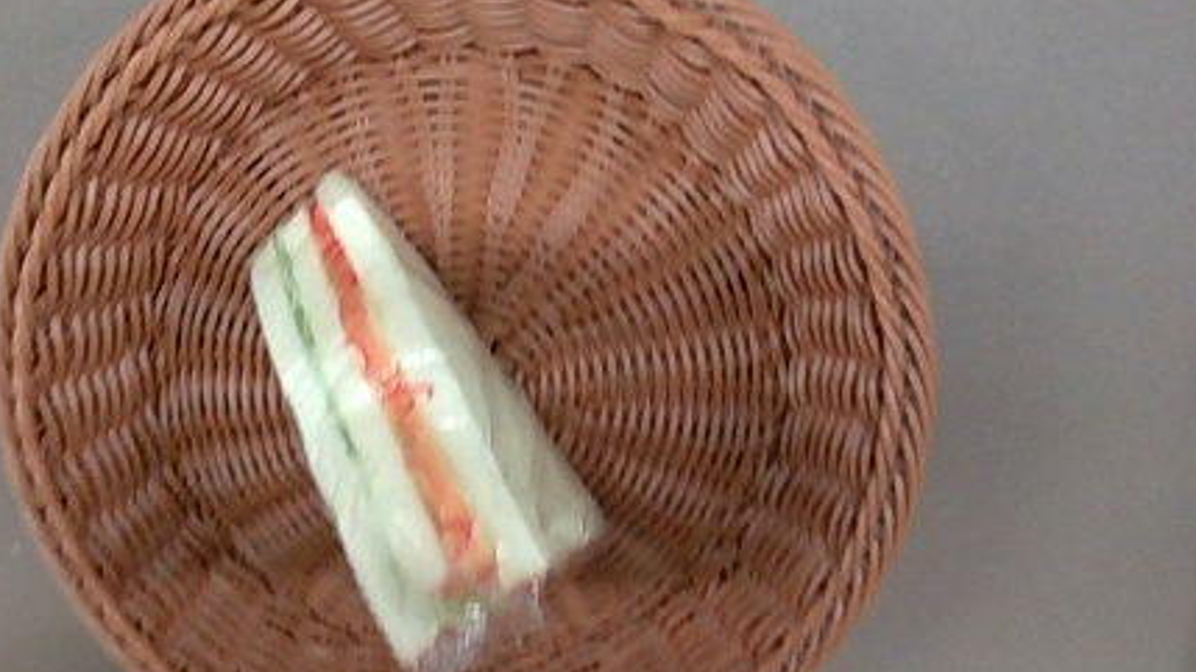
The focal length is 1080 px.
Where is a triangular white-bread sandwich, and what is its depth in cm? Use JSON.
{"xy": [455, 500], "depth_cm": 28.1}
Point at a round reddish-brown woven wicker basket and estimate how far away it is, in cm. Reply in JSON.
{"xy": [648, 193], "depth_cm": 35.1}
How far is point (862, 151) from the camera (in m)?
0.300
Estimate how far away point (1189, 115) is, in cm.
34.9
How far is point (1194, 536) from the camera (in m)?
0.394
